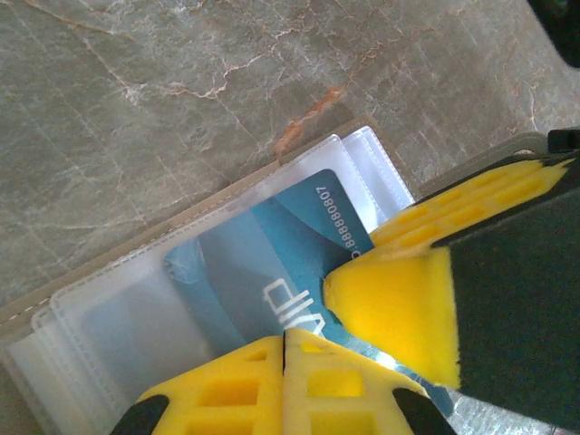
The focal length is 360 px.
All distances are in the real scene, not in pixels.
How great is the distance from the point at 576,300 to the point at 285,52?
126 mm

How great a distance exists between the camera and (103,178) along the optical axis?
0.094m

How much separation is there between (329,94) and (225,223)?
8.4cm

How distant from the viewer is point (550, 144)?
0.123m

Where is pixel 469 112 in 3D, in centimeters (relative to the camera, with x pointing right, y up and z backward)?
(11.3, 6.5, -21.8)

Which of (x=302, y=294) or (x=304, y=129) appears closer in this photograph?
(x=302, y=294)

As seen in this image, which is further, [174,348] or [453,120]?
[453,120]

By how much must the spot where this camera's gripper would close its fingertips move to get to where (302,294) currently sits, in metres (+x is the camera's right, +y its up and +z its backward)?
(0.003, 0.013, -0.007)

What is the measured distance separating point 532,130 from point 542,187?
9.26 inches

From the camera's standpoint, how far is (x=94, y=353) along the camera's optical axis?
0.271 feet

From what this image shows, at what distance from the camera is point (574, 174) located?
0.075 m

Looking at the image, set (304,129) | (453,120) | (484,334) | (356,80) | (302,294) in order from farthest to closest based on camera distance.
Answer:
(453,120) > (356,80) > (304,129) > (302,294) > (484,334)

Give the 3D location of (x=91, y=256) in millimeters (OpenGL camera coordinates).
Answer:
(-48, -10, -88)

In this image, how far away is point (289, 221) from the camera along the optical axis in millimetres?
101

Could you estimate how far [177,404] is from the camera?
60 millimetres

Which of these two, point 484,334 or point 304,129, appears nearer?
point 484,334

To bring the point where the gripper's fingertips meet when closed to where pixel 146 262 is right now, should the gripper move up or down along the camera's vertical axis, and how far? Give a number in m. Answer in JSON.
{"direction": "up", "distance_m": 0.023}

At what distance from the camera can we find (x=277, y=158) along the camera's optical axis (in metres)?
0.127

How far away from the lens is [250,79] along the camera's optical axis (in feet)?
0.428

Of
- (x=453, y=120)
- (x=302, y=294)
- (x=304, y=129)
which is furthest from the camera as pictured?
(x=453, y=120)

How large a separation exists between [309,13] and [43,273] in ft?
0.481

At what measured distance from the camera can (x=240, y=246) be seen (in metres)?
0.097

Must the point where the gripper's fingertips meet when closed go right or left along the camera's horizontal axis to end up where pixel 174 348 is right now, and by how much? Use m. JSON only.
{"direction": "left", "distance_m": 0.029}

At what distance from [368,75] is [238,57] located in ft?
0.231

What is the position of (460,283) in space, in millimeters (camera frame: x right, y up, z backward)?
(37, -14, -75)

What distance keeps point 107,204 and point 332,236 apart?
0.202 feet

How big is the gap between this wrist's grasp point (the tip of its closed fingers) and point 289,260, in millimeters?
24
